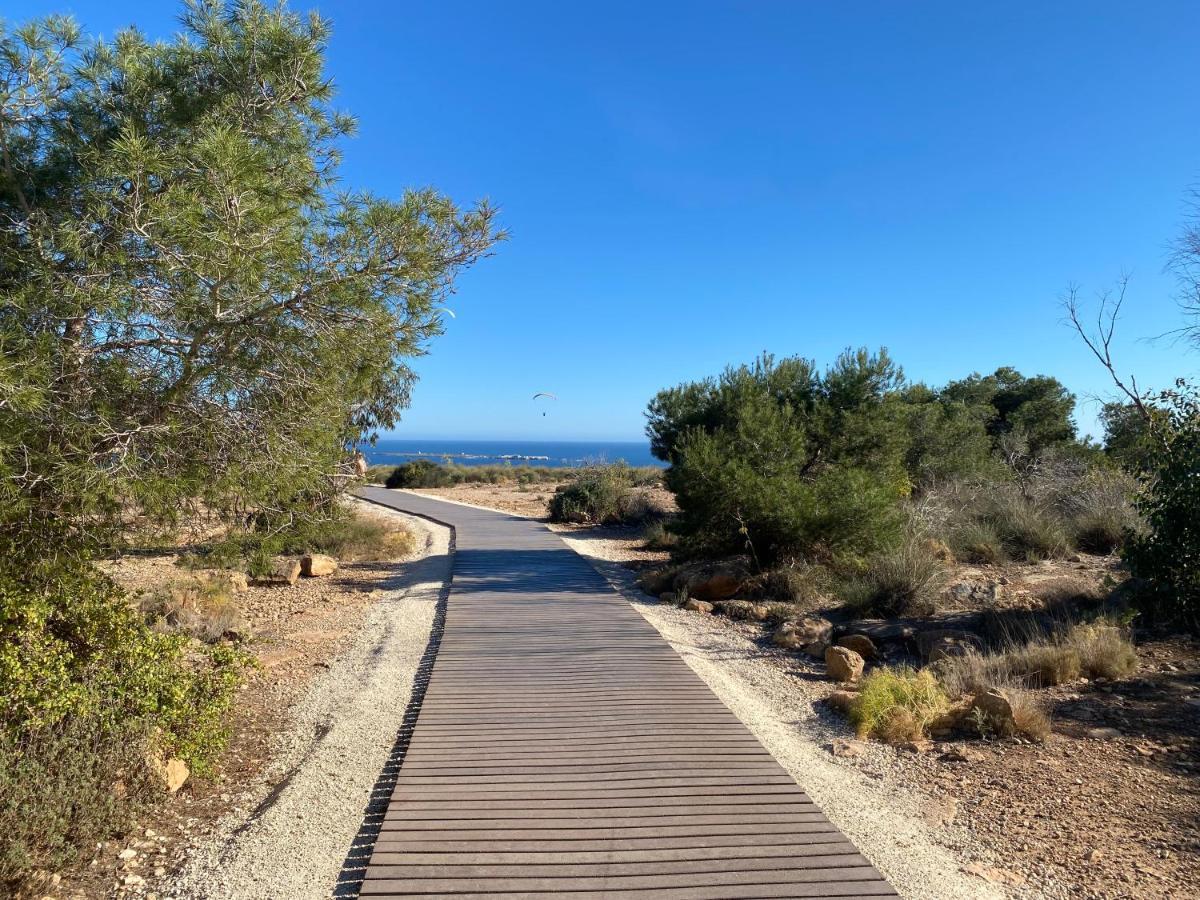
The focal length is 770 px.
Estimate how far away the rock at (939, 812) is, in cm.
486.9
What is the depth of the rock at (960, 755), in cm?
575.8
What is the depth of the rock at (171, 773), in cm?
505.5
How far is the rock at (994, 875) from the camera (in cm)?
410.5
